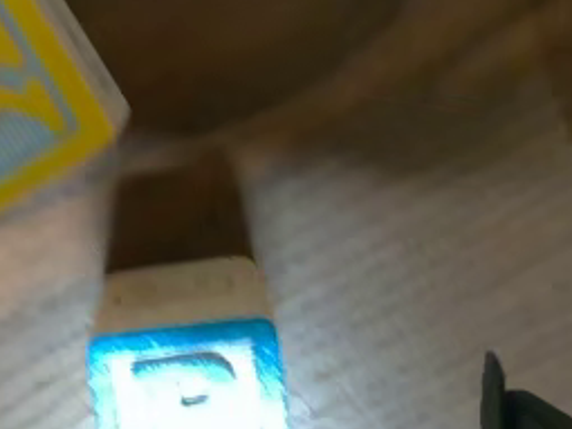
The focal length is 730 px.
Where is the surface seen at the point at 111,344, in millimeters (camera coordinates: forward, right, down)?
(108, -27, 20)

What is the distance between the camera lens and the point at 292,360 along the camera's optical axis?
147mm

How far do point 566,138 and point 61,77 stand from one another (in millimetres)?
95

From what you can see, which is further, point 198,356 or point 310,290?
point 310,290

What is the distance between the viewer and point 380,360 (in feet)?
0.490

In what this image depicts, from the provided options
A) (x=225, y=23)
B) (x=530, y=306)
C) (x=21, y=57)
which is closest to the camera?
(x=21, y=57)

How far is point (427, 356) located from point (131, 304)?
6.3 cm

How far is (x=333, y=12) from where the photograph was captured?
132 millimetres

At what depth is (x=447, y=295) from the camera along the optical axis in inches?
5.82

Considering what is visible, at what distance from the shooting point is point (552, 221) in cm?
14.7

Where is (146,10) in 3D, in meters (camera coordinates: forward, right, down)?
(0.127, -0.025, -0.036)

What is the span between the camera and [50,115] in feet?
0.323

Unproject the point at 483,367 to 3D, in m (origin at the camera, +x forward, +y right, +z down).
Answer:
(0.153, 0.039, 0.031)

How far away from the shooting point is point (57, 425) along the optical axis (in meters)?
0.143

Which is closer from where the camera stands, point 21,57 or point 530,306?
point 21,57

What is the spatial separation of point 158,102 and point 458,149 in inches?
2.22

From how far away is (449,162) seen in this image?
0.141 meters

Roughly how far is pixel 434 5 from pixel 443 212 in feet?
0.125

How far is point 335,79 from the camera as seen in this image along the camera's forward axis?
134mm

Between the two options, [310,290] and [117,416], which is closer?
[117,416]

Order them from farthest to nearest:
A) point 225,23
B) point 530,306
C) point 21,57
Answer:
point 530,306
point 225,23
point 21,57

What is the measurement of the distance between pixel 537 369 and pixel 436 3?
0.247ft
